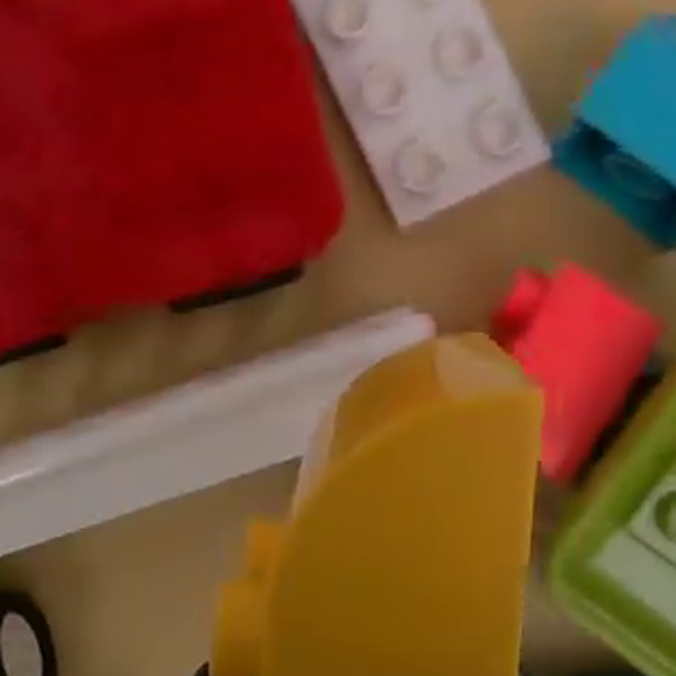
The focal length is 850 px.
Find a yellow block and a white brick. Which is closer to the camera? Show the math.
Yellow block: at (407, 611), depth ≈ 6.0 cm
White brick: at (407, 46), depth ≈ 16.5 cm
Depths: 6.0 < 16.5
Closer to the camera: yellow block
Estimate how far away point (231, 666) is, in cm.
7.4
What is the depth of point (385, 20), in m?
0.165
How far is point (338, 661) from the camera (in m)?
0.061
